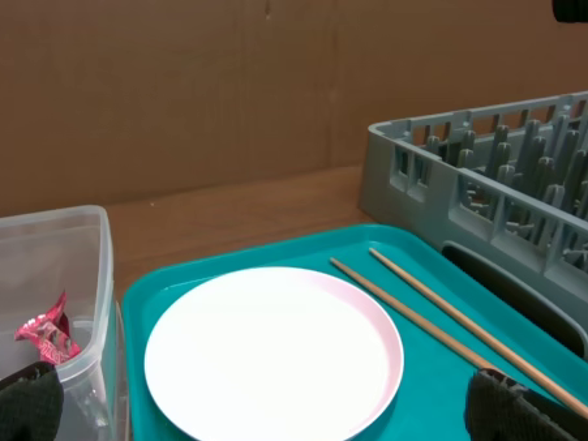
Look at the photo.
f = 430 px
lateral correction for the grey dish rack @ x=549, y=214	Right
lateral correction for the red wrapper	Left
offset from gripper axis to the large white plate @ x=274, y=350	Right by 0.7 centimeters and down by 14.8 centimeters
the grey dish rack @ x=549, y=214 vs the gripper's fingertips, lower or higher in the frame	Higher
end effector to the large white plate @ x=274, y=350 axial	18.2 centimeters
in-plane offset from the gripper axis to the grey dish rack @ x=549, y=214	Right by 20.9 centimeters and down by 4.9 centimeters
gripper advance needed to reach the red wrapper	16.1 centimeters
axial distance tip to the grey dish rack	21.4 centimeters
